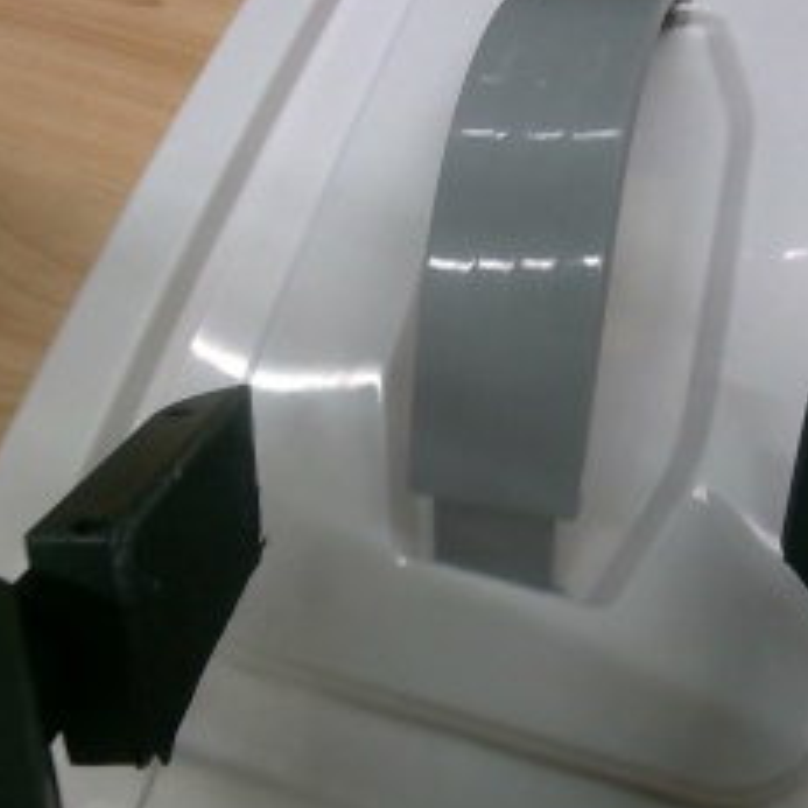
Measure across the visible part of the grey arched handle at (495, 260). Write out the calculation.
True size ≈ 2.4 cm
Endpoints: (428, 246), (606, 283)
Size in pixels = sqrt((606 - 428)^2 + (283 - 246)^2) = 182 px
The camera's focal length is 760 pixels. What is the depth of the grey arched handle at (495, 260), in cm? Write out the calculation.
Distance from the camera = focal length * true size / size in pixels = 760 * 2.4 / 182 = 10.0 cm
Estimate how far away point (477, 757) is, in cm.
10.9
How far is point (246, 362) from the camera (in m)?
0.136
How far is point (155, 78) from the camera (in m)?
0.173
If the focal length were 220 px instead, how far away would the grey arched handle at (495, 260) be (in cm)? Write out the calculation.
Distance from the camera = focal length * true size / size in pixels = 220 * 2.4 / 182 = 2.9 cm
